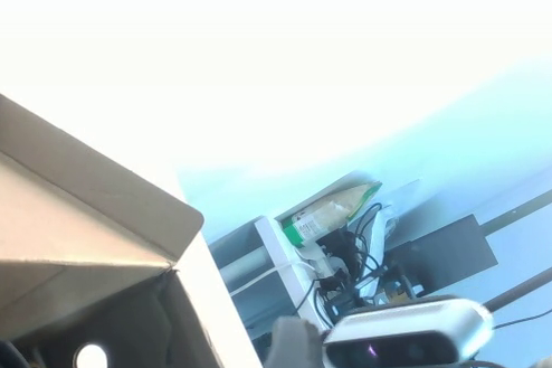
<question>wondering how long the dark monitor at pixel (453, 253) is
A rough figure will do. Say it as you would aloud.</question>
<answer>Twenty-seven centimetres</answer>
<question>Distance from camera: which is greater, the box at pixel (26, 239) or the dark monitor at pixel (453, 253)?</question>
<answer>The dark monitor</answer>
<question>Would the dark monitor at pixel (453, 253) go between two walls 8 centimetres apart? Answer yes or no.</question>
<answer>No</answer>
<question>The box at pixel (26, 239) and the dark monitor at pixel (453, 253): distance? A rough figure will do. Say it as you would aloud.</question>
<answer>One hundred ninety-two centimetres</answer>
